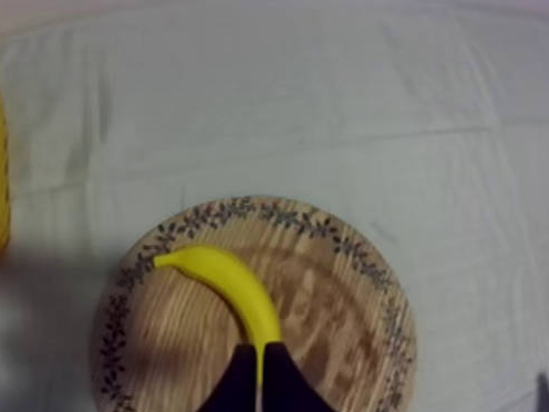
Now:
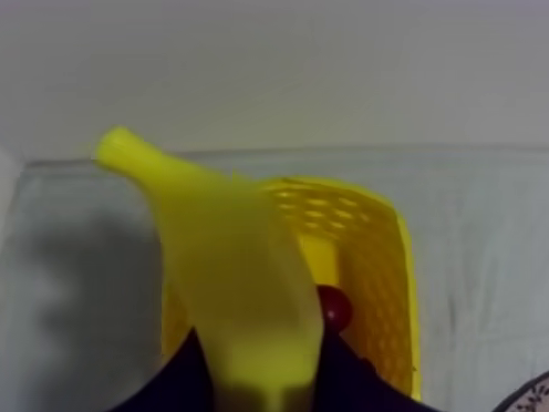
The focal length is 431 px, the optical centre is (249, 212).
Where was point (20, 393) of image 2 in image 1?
out of view
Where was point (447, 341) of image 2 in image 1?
[81, 189]
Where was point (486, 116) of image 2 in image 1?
out of view
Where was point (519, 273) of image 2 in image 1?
[161, 119]
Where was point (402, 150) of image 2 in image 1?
[54, 31]
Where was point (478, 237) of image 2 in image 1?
[117, 92]
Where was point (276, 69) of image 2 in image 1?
out of view
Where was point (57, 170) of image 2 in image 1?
out of view
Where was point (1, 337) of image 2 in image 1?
out of view
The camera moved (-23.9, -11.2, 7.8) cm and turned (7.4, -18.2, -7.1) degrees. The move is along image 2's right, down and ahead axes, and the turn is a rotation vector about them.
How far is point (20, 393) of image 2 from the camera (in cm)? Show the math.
In image 1: out of view, so can't triangulate
Depth ≈ 42.4 cm
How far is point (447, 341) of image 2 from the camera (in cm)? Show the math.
In image 1: (81, 189)
Lens distortion: too large to triangulate
Depth ≈ 39.5 cm
